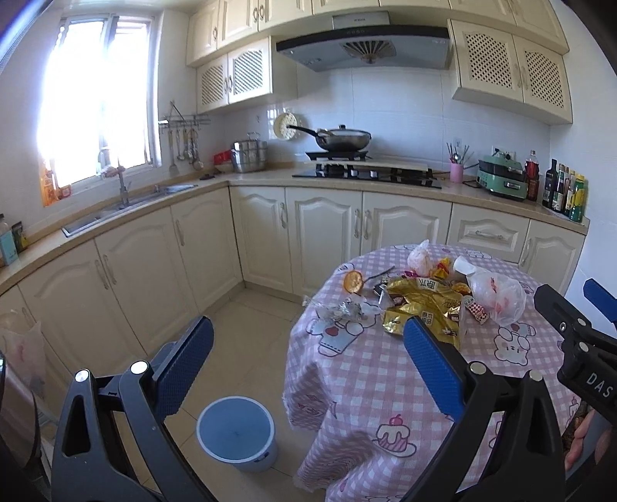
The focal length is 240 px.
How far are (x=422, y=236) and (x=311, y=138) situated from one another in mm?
1088

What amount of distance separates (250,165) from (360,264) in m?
1.378

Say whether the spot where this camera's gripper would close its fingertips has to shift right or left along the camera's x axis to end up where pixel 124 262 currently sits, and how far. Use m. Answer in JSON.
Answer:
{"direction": "left", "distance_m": 0.811}

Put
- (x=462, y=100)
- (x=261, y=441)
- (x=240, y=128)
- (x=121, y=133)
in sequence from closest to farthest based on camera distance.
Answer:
(x=261, y=441), (x=462, y=100), (x=121, y=133), (x=240, y=128)

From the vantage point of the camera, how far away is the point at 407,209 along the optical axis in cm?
97.0

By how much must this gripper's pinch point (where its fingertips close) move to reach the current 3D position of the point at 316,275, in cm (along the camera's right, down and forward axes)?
(4.8, 9.8, 121.9)

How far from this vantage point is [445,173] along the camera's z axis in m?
1.257

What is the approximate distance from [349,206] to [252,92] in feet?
3.416

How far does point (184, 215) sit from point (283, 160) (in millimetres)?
944

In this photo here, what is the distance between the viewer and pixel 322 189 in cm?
111.4

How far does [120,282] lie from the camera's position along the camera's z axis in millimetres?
813

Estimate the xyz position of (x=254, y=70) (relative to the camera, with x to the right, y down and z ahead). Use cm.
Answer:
(-36.2, -121.2, 122.9)

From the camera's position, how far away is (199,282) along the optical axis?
1.278m

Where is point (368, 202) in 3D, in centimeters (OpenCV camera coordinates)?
(27.1, -22.2, 103.9)

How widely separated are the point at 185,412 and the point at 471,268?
1165 millimetres

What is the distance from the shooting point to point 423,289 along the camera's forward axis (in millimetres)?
326

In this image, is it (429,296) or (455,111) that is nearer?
(429,296)

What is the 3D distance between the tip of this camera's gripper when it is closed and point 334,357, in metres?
0.196

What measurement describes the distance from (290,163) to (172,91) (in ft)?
3.743

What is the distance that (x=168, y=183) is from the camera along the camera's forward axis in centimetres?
149.9

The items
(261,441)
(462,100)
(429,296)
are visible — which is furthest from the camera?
(462,100)

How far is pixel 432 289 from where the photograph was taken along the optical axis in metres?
0.312

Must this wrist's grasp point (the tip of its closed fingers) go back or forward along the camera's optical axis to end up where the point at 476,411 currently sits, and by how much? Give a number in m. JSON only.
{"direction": "back", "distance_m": 0.084}

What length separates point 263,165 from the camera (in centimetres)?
166.5

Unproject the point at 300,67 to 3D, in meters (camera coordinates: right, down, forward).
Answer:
(-0.055, -1.366, 1.384)

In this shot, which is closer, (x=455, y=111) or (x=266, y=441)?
(x=266, y=441)
